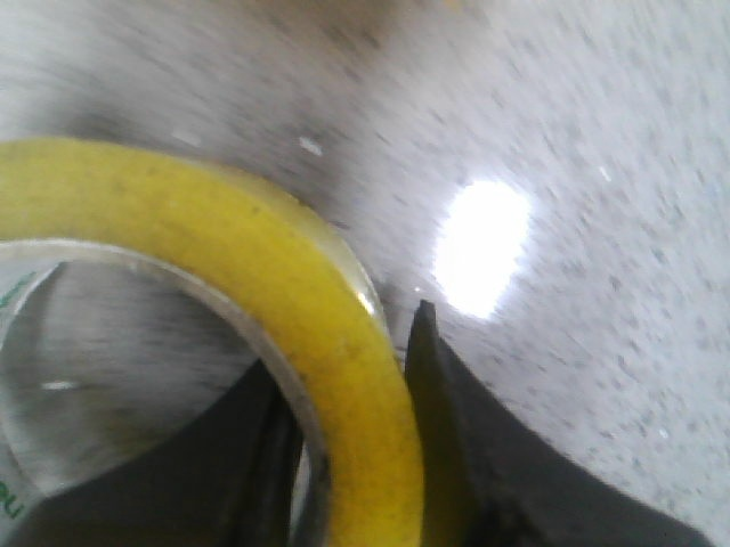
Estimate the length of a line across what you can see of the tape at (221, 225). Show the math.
Physical span ≈ 7.8 cm
Opposite edges: (63, 139), (423, 474)
Span in the image = sqrt((423 - 63)^2 + (474 - 139)^2) = 492 px
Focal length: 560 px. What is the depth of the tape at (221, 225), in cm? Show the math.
Depth = focal length * physical span / span in the image = 560 * 7.8 / 492 = 8.9 cm
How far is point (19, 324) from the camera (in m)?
0.162
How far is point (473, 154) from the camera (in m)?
0.156
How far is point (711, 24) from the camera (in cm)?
15.3
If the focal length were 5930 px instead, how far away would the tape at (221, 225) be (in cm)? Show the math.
Depth = focal length * physical span / span in the image = 5930 * 7.8 / 492 = 94.0 cm
